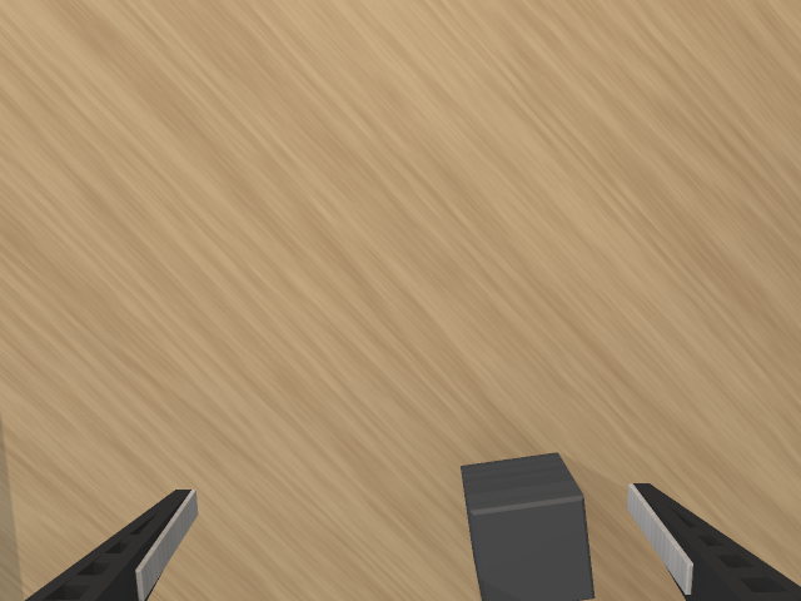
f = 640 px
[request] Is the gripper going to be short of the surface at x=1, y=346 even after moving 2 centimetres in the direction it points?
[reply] Yes
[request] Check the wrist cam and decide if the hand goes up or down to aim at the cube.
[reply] Down
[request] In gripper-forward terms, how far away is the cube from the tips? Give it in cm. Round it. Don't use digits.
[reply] Two centimetres
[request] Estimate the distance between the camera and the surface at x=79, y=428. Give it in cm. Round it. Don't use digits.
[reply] Eighteen centimetres
